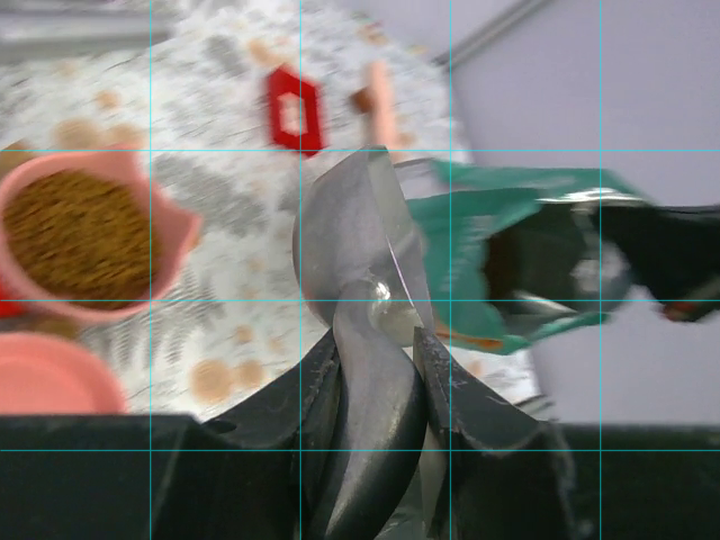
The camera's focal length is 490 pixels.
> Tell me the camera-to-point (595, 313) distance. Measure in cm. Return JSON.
{"result_cm": 35.6}
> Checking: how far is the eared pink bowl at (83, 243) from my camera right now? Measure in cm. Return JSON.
{"result_cm": 36.1}
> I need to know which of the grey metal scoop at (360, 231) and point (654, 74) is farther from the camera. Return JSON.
{"result": "point (654, 74)"}
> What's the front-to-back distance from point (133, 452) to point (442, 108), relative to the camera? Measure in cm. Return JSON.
{"result_cm": 94.4}
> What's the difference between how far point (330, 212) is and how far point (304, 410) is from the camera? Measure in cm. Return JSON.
{"result_cm": 8.3}
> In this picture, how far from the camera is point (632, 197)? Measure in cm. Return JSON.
{"result_cm": 33.2}
